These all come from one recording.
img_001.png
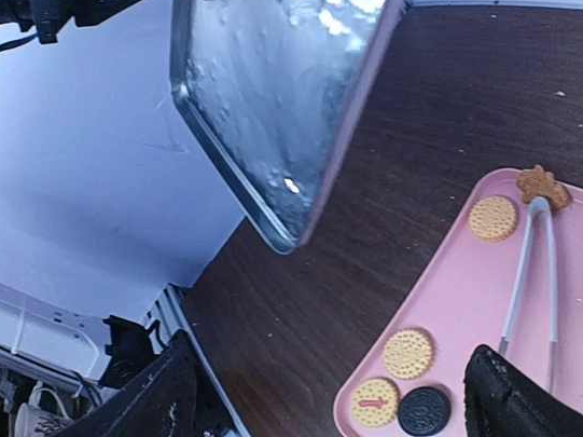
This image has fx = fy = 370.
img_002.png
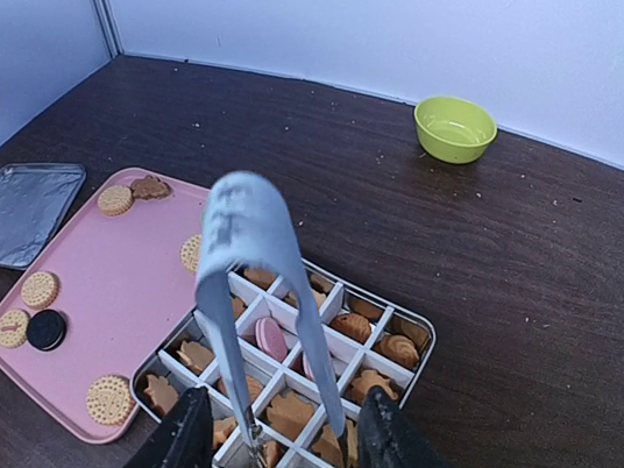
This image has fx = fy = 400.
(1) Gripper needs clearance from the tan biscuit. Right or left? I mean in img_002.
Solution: Right
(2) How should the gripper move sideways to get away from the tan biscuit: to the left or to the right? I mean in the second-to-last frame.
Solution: Left
